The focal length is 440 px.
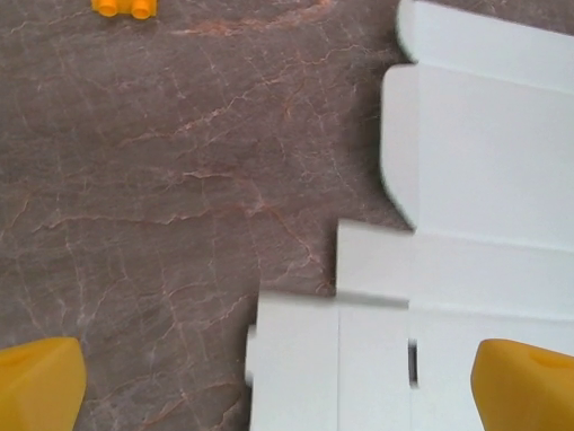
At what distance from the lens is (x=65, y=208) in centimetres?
19.5

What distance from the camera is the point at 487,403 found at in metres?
0.09

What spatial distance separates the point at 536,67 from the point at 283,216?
0.20 metres

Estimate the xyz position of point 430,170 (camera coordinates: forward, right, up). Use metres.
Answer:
(0.249, 0.080, 0.025)

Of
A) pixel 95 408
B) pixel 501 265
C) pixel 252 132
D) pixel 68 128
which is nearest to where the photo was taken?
pixel 95 408

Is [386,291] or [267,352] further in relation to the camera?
[386,291]

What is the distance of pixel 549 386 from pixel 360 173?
0.589ft

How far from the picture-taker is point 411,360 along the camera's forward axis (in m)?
0.23

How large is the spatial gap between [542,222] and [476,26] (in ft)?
0.41

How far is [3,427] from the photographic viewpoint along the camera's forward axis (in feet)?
0.23

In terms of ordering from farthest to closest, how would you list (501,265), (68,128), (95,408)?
(501,265) → (68,128) → (95,408)

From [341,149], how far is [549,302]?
14.7cm

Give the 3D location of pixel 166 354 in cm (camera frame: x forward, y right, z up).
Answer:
(19.5, -5.3, -6.1)

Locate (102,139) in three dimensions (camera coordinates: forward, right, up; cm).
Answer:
(20.6, -8.8, 3.6)

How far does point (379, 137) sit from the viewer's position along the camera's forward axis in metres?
0.25

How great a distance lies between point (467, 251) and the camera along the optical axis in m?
0.25

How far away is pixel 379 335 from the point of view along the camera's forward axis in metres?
0.23

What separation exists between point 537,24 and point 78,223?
0.33m

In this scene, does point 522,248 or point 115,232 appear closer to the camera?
point 115,232

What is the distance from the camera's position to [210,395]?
0.20 meters

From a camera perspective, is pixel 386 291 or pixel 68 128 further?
pixel 386 291

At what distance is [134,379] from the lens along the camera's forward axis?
0.19 m
